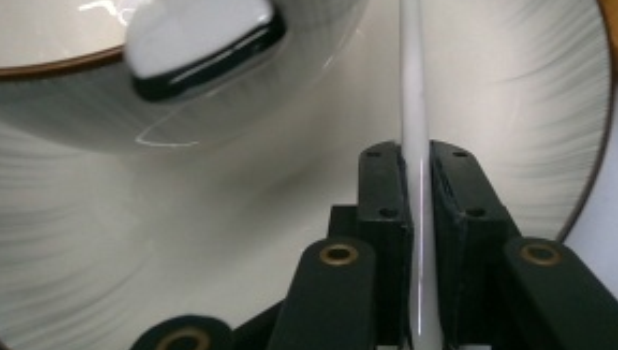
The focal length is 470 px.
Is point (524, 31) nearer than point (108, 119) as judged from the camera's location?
No

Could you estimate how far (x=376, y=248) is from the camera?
0.237 ft

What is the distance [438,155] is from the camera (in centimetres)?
8.6

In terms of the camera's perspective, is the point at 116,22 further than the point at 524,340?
Yes

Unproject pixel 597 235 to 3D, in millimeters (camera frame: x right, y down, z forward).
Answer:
(76, 16, 114)

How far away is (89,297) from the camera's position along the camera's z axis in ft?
0.405

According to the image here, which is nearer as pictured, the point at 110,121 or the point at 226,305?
the point at 110,121

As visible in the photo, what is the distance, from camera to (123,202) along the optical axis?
14.2 cm

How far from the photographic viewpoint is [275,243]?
127mm

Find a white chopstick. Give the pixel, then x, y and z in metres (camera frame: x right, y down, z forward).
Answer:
[410,59], at (0.022, -0.024, 0.096)

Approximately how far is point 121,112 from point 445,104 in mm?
88

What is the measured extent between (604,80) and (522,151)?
2.5 centimetres

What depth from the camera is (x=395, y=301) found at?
0.239 ft

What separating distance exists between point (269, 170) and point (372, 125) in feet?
0.107

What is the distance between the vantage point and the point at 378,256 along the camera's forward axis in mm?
72

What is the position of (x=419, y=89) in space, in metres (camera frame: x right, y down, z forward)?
(0.022, -0.017, 0.090)

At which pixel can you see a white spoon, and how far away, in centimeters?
(417, 202), 8.2 centimeters

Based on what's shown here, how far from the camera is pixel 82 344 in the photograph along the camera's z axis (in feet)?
0.366
